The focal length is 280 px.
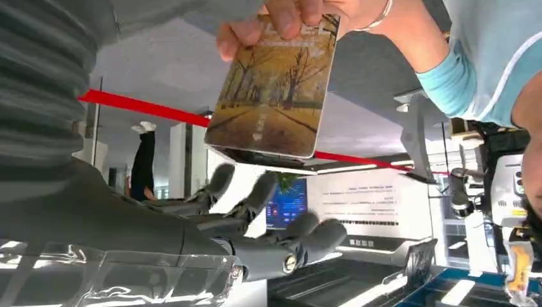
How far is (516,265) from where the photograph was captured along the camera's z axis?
135.8 cm

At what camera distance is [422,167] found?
3010 millimetres

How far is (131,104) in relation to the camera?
1044 mm

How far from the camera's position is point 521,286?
53.13 inches
